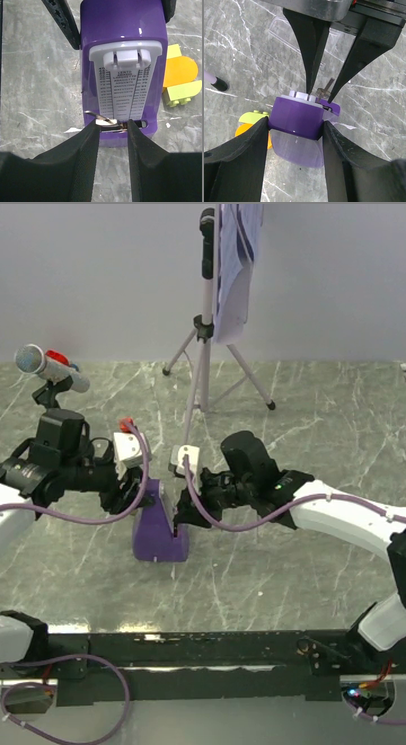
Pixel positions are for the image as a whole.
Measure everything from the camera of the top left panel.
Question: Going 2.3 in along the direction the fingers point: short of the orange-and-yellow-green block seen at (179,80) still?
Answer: yes

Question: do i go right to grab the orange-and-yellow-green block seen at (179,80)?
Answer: yes

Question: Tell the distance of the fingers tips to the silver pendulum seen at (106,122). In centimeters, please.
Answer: Something like 0.5 cm.

